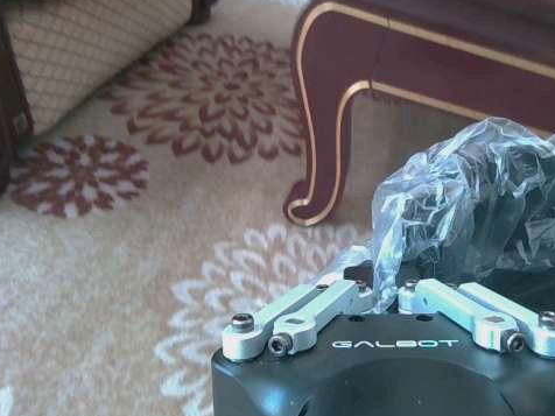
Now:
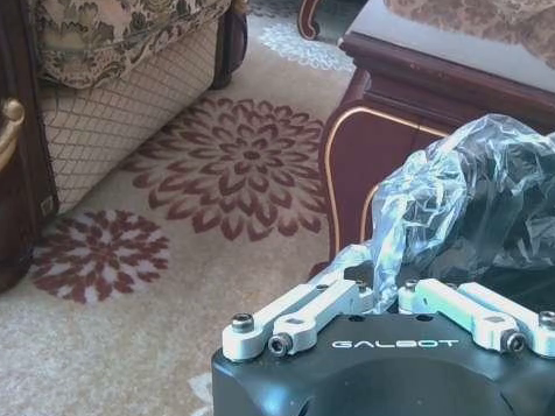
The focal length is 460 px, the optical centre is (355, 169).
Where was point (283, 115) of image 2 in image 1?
[265, 50]
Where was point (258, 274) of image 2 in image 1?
[238, 193]
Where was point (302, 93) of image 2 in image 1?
[284, 30]
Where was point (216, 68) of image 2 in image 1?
[193, 1]
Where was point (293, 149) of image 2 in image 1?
[274, 81]
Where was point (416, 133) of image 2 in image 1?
[387, 31]
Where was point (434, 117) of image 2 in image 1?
[404, 11]
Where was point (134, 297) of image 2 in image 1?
[114, 213]
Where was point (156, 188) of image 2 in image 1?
[135, 115]
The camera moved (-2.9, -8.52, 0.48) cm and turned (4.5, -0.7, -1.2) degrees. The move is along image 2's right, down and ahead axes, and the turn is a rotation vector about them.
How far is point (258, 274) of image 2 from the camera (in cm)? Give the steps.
Same point in image 1: (238, 193)
Lens distortion: small
Without the rotation = (238, 193) rotated by (-4.5, 0.7, 1.2) degrees = (242, 227)
Disparity in y = 227 - 274 = -47 px
Pixels from centre = 227 - 169 = 58 px
Depth = (focal length * move down - pixels from centre * move ahead) / disparity = (460 * (-8.52) - 58 * 0.48) / (-47) = (-3919.2 - 27.84) / (-47) = -3947.04 / (-47) = 84.0 cm
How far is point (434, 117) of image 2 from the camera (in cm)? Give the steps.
Same point in image 1: (404, 11)
Lens distortion: small
Without the rotation = (404, 11) rotated by (-4.5, 0.7, 1.2) degrees = (411, 51)
Disparity in y = 51 - 117 = -66 px
Pixels from centre = 51 - 169 = -118 px
Depth = (focal length * move down - pixels from centre * move ahead) / disparity = (460 * (-8.52) - (-118) * 0.48) / (-66) = (-3919.2 - (-56.64)) / (-66) = -3862.56 / (-66) = 58.5 cm
